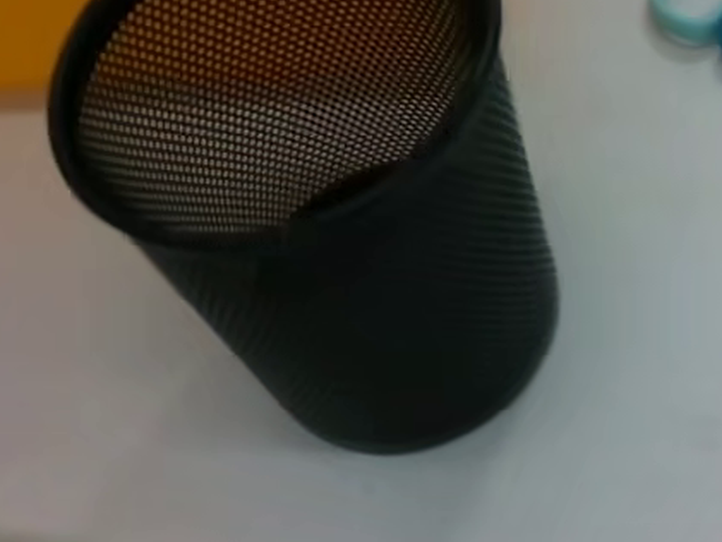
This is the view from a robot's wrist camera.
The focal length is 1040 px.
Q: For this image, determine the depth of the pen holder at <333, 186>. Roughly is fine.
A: 28 cm
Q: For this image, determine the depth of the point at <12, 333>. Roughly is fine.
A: 30 cm
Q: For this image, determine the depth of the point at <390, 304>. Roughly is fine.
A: 19 cm
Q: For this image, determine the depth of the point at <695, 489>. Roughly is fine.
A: 23 cm
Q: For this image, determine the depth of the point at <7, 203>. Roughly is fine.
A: 32 cm
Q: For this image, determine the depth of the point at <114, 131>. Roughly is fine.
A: 21 cm
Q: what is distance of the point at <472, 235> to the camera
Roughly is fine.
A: 19 cm
